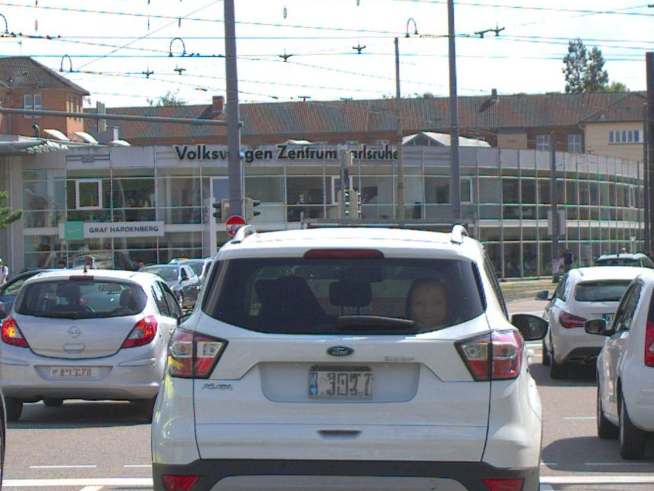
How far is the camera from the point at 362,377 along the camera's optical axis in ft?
34.5

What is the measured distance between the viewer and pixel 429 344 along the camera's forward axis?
10.5 metres

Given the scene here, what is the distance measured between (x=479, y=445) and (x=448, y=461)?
0.16 meters

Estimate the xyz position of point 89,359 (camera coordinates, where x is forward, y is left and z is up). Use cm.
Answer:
(2301, 226, -107)

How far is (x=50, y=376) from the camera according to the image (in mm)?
22994

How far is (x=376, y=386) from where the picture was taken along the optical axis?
10.6 m

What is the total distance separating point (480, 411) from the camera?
10536 millimetres

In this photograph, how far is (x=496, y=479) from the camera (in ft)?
34.5

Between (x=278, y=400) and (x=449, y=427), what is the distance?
0.75m

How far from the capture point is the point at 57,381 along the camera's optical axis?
2296cm

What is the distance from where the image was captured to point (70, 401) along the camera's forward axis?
23.6m

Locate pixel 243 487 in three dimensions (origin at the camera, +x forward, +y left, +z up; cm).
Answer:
(1052, 36, -104)

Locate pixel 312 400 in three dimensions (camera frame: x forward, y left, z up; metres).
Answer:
(10.63, 0.06, -0.67)

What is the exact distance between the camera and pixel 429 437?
10538 millimetres

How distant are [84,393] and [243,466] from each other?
12679 mm
